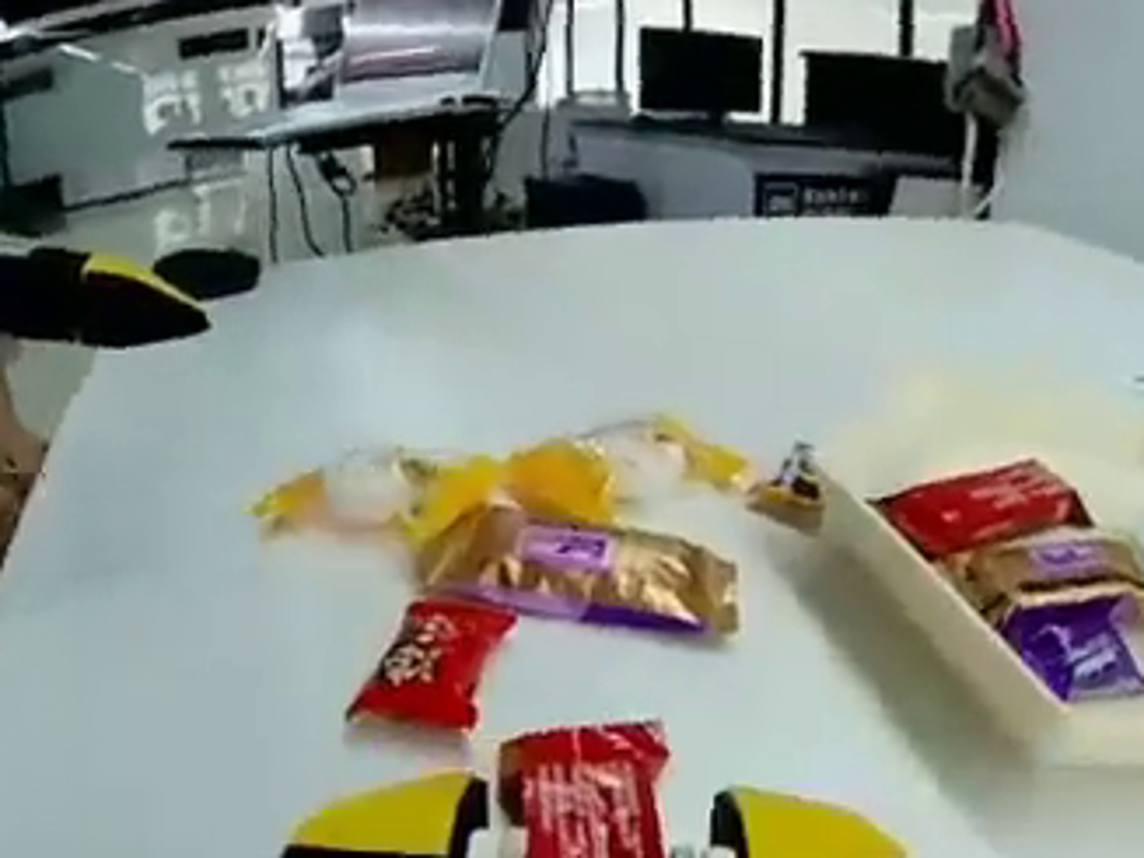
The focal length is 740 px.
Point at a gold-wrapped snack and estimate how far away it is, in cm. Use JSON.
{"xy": [572, 572], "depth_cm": 20.1}
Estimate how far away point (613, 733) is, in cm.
15.1
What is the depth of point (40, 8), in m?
3.733
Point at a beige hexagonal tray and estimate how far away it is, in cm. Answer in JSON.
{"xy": [1131, 453], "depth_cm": 26.3}
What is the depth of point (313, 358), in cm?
38.2
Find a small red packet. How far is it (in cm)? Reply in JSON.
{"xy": [425, 677], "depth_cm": 16.5}
